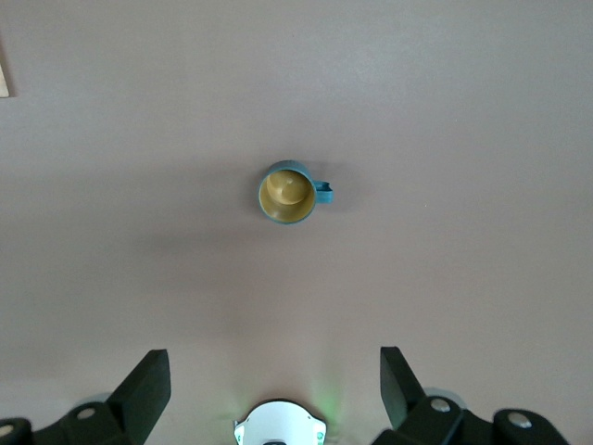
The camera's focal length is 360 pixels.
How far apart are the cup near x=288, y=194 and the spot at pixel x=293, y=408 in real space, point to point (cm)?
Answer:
That's roughly 43.6 cm.
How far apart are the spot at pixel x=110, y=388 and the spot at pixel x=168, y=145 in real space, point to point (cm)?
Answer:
That's roughly 51.2 cm.
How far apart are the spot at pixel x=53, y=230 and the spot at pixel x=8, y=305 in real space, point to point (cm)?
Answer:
That's roughly 18.7 cm.
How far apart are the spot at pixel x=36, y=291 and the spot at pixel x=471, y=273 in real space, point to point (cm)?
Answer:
That's roughly 78.9 cm.
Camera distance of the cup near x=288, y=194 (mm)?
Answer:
Maybe 587 mm.
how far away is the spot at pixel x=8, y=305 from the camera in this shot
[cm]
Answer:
About 66.2 cm from the camera.
